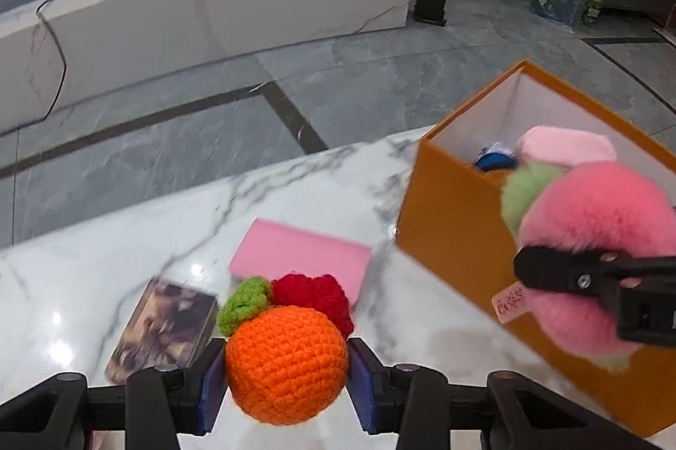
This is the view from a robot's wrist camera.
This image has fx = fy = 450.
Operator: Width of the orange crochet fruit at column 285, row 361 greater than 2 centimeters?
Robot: Yes
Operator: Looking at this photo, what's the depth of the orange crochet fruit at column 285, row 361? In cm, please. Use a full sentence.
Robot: The orange crochet fruit at column 285, row 361 has a depth from the camera of 12.4 centimeters.
